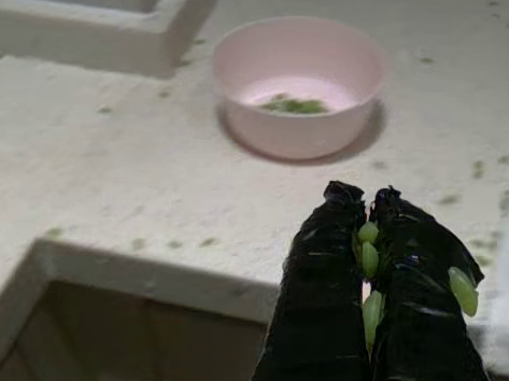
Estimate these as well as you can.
I need the width of the bowl. 0.111 meters
Distance of the bowl from the lens? 0.512 meters
